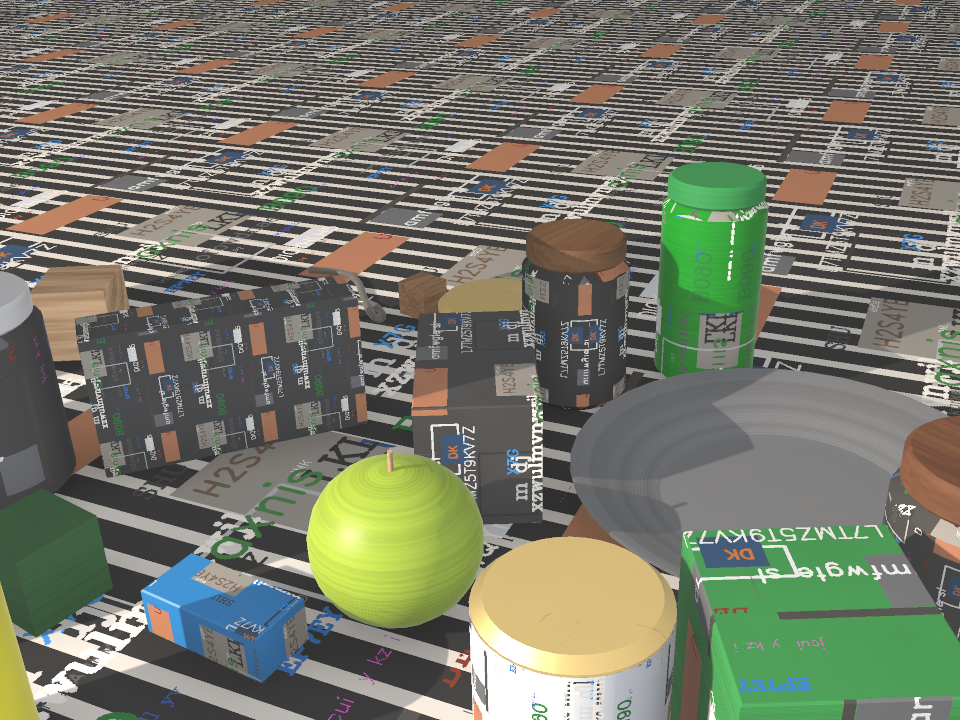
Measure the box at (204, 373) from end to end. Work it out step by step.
True size ≈ 16.1 cm
Endpoints: (89, 398), (360, 341)
Apparent size = √((360 - 89)² + (398 - 341)²) = 277 px
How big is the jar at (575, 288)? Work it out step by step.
True size ≈ 12.2 cm
Endpoints: (575, 219), (575, 409)
Apparent size = 409 - 219 = 190 px
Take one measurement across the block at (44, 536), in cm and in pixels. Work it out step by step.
True size ≈ 6.6 cm
Endpoints: (34, 492), (65, 618)
Apparent size = √((65 - 34)² + (618 - 492)²) = 130 px
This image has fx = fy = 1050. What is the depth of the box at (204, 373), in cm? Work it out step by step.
Depth = focal length × true size / apparent size = 1050 × 16.1 / 277 = 61.0 cm
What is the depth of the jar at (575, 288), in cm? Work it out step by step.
Depth = focal length × true size / apparent size = 1050 × 12.2 / 190 = 67.4 cm
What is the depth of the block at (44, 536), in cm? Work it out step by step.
Depth = focal length × true size / apparent size = 1050 × 6.6 / 130 = 53.3 cm
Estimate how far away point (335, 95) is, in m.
1.54
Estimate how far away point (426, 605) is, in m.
0.47
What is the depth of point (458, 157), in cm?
122.5
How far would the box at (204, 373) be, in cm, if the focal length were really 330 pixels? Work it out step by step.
Depth = focal length × true size / apparent size = 330 × 16.1 / 277 = 19.2 cm
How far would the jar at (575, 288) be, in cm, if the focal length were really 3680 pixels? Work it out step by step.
Depth = focal length × true size / apparent size = 3680 × 12.2 / 190 = 236.3 cm
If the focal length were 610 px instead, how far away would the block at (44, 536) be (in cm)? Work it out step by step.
Depth = focal length × true size / apparent size = 610 × 6.6 / 130 = 31.0 cm
